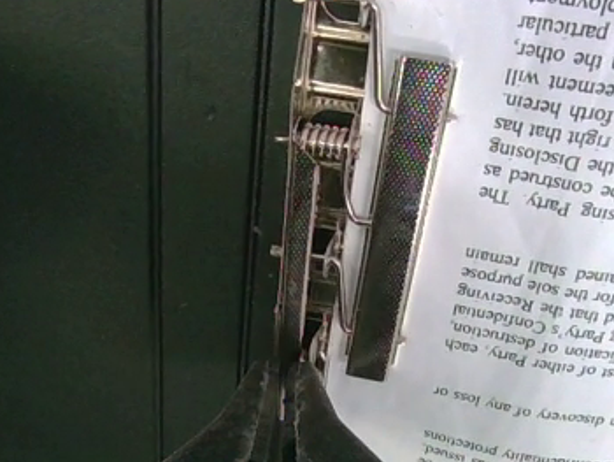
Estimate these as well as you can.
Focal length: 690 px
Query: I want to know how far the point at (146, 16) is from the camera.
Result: That's 12.1 cm.
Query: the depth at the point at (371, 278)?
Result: It's 13.7 cm away.
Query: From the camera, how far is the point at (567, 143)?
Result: About 12.2 cm from the camera.
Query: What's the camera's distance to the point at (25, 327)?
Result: The point at (25, 327) sits about 15.2 cm away.
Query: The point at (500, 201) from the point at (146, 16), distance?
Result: 7.1 cm
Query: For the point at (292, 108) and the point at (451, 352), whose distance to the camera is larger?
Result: It would be the point at (451, 352).
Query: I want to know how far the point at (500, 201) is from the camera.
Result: About 12.9 cm from the camera.
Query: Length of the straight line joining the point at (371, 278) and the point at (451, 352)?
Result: My estimate is 2.5 cm.
